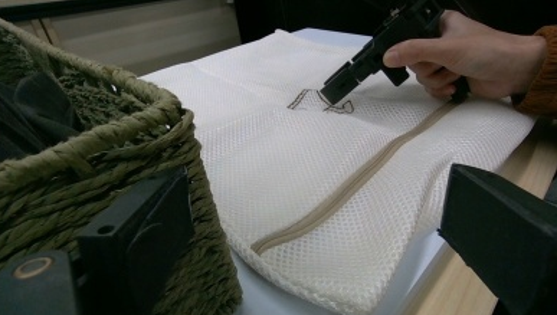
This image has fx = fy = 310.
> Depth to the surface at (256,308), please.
About 0.171 m.
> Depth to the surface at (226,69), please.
About 0.497 m.
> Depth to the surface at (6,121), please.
About 0.140 m.
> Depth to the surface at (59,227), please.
About 0.088 m.
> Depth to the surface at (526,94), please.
About 0.291 m.
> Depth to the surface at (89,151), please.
About 0.084 m.
